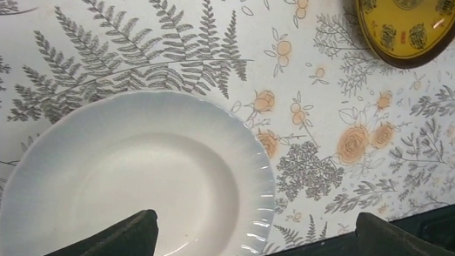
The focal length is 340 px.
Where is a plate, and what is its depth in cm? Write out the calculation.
Pixel: (170, 153)
Edge pixels: (27, 152), (258, 255)
Apparent size = sqrt((258 - 27)^2 + (255 - 152)^2) = 253 px
True size: about 18.0 cm
Depth = focal length * true size / apparent size = 340 * 18.0 / 253 = 24.2 cm
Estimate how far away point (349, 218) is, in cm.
38.7
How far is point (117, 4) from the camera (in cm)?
20.4
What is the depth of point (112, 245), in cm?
10.5
